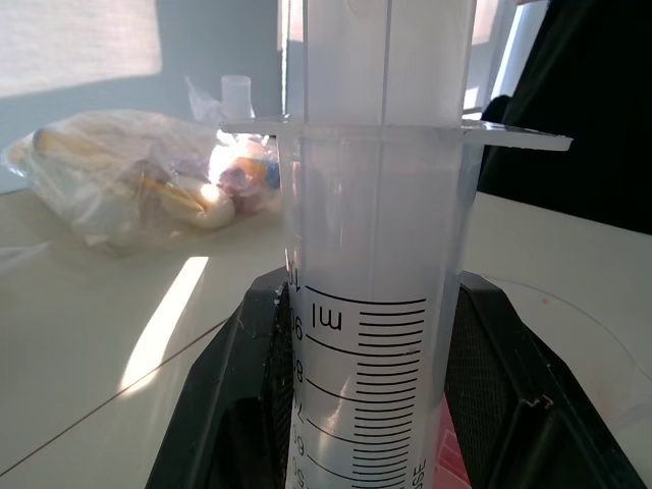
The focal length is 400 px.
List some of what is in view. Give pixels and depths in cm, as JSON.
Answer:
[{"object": "syringe barrel", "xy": [368, 305], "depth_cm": 7.2}]

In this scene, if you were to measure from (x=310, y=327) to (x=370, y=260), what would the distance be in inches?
0.77

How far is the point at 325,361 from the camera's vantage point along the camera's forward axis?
0.260 feet

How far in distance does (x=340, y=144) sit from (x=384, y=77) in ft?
0.043

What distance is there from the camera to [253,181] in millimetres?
474

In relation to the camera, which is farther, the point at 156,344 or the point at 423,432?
the point at 156,344

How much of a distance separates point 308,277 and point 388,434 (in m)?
0.038

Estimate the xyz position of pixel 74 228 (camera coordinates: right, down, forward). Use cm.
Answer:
(-23.1, -1.6, 37.2)

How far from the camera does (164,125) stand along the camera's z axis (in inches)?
20.55

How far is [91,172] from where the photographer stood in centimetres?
42.5

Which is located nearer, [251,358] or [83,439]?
[251,358]

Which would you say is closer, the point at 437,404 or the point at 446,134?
the point at 446,134

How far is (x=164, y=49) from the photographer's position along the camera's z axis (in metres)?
0.816

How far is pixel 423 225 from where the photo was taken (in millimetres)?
70

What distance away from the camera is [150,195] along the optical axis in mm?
424

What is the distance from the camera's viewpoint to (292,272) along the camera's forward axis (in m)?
0.080

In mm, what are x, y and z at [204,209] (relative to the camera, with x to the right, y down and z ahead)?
(-129, -40, 436)
